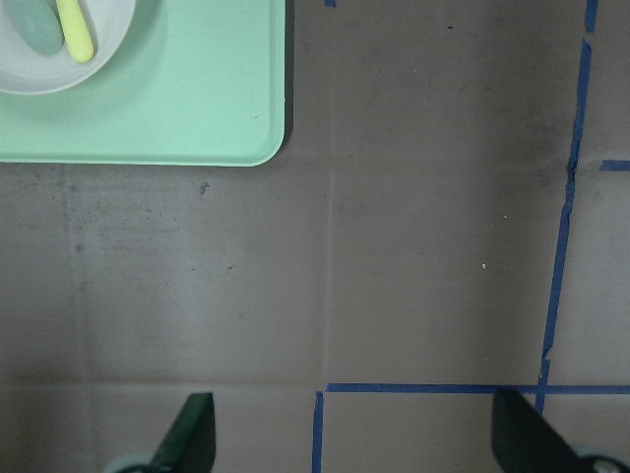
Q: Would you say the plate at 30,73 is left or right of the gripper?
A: Left.
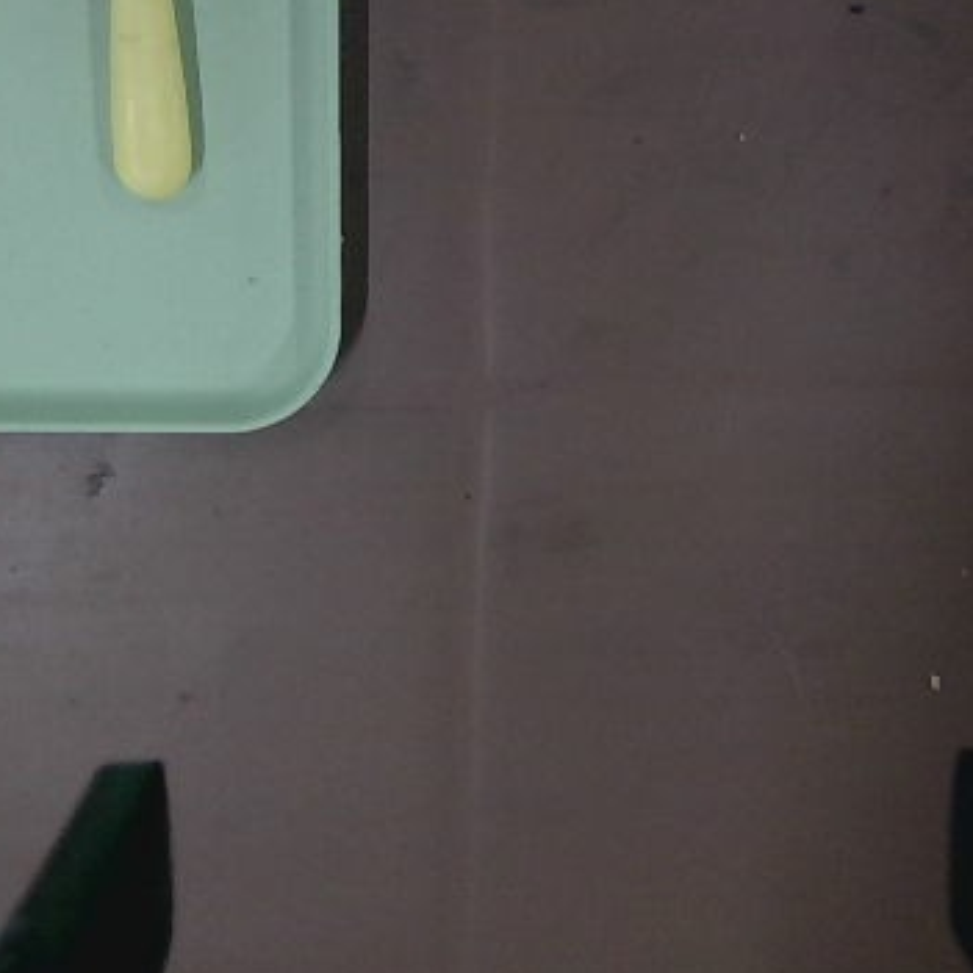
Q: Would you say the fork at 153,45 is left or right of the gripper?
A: Left.
